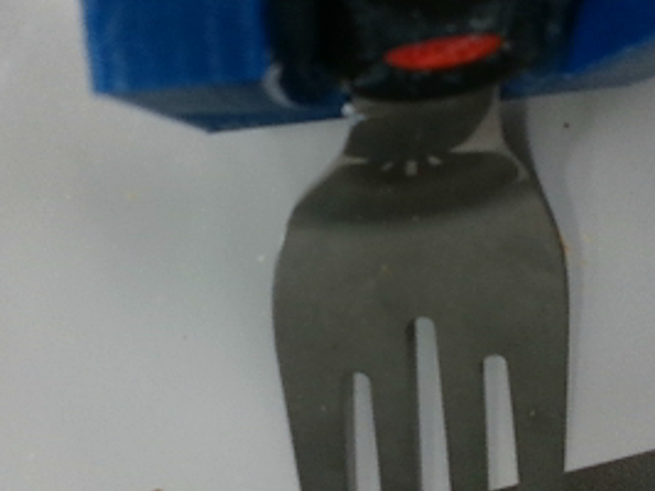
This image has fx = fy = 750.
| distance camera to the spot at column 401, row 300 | 9.4 centimeters |
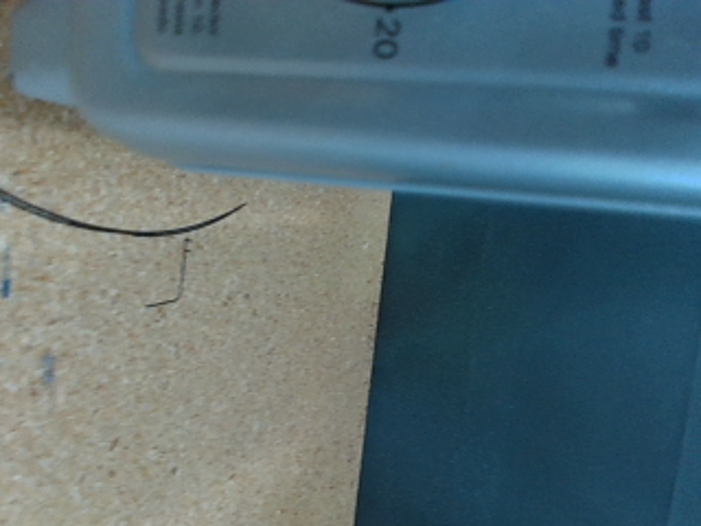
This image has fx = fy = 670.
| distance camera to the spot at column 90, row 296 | 19.8 centimeters |
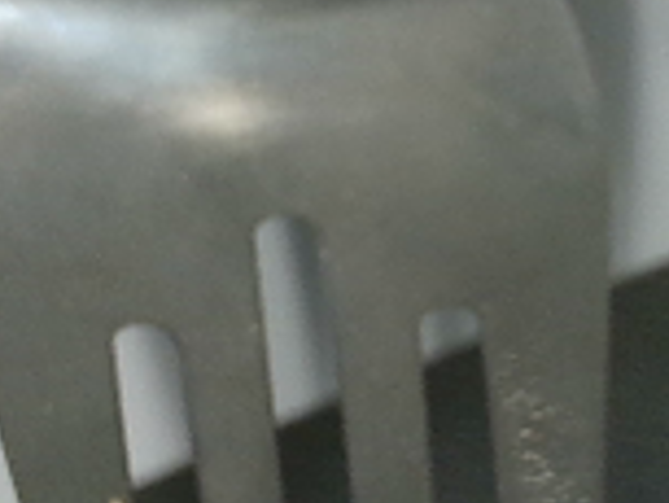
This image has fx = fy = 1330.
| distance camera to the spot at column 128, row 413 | 12.5 centimeters |
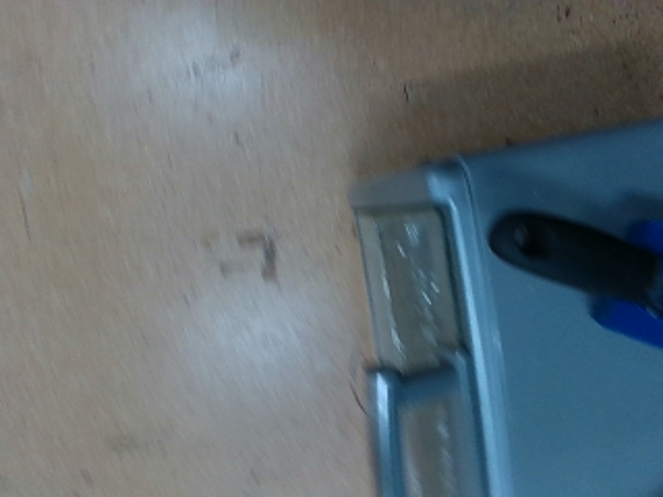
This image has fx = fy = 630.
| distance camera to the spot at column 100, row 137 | 52.4 centimeters |
